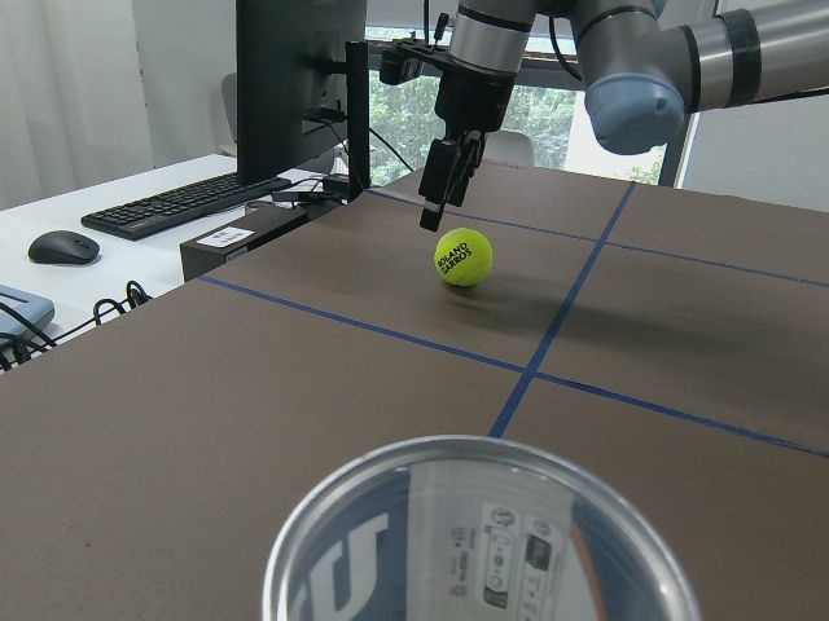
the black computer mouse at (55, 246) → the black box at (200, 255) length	273mm
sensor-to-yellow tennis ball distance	686mm
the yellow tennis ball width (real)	66mm
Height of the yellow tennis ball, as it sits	63mm
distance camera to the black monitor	983mm
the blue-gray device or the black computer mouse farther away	The black computer mouse
